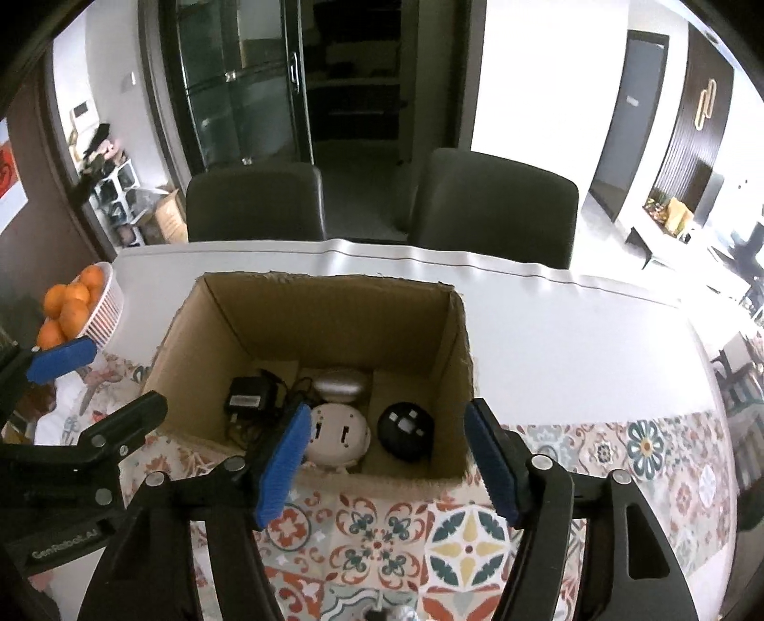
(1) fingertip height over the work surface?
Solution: 19.1 centimetres
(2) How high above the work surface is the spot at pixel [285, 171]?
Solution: 10.2 centimetres
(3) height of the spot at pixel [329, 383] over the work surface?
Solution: 3.9 centimetres
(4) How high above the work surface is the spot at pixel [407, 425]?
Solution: 4.2 centimetres
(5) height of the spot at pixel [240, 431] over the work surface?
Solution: 2.9 centimetres
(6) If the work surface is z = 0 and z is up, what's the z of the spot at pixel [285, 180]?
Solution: 8.7 centimetres
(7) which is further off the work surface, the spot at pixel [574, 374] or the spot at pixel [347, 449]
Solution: the spot at pixel [347, 449]
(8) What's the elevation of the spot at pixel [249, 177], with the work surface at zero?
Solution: 9.5 centimetres
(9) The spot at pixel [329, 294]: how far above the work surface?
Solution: 13.9 centimetres
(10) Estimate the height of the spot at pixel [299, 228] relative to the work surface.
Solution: 0.0 centimetres
